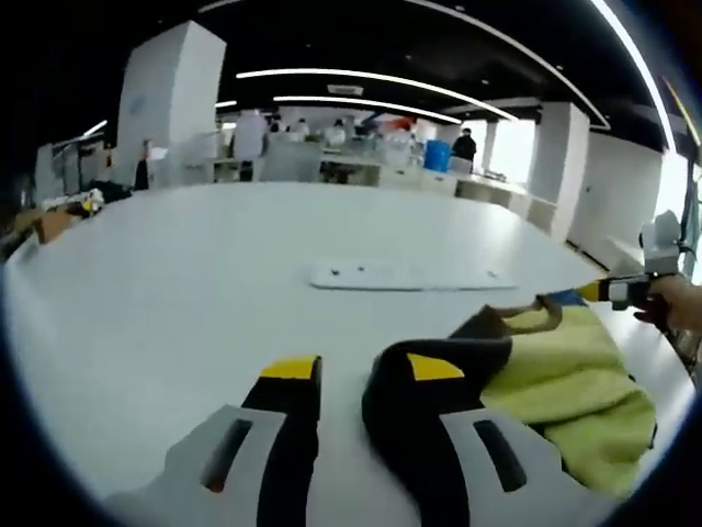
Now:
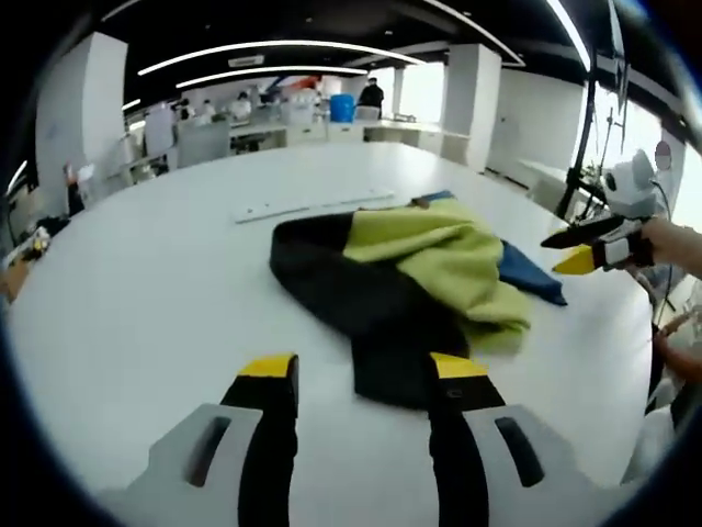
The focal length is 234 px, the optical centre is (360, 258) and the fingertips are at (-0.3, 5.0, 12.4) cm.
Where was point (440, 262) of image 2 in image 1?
[599, 443]
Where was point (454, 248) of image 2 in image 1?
[614, 418]
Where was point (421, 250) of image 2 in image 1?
[581, 418]
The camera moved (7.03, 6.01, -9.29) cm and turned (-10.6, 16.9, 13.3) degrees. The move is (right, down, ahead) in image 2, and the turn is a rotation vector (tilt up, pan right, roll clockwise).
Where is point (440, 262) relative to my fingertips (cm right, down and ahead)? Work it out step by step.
Match in image 1: (599, 443)
Lens distortion: too large to triangulate
Depth ≈ 19.4 cm
Right of the camera ≈ 6.9 cm
Down from the camera ≈ 0.4 cm
Offset = (right, down, depth) − fingertips = (6.9, 0.4, 19.4) − (-0.3, 5.0, 12.4) = (7.2, -4.6, 7.0) cm
Is that point where the fingertips would close? no
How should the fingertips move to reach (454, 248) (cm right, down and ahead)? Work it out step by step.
Match in image 1: (614, 418)
Lens distortion: too large to triangulate
Depth ≈ 21.0 cm
Right of the camera ≈ 9.0 cm
Down from the camera ≈ -1.0 cm
Offset = (right, down, depth) − fingertips = (9.0, -1.0, 21.0) − (-0.3, 5.0, 12.4) = (9.3, -6.0, 8.6) cm
Is that point where the fingertips would close? no
